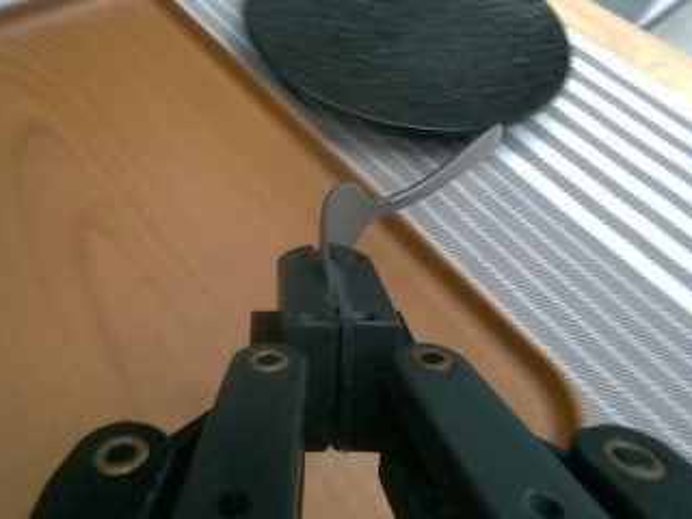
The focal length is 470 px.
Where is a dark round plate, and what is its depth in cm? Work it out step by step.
Position in the image: (409, 52)
Opposite edges: (271, 65), (567, 65)
Size in the image = 567 - 271 = 296 px
Physical size ~ 18.7 cm
Depth = focal length * physical size / size in the image = 470 * 18.7 / 296 = 29.7 cm
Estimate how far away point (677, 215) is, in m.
0.251
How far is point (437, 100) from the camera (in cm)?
27.1
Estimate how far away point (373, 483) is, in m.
0.171
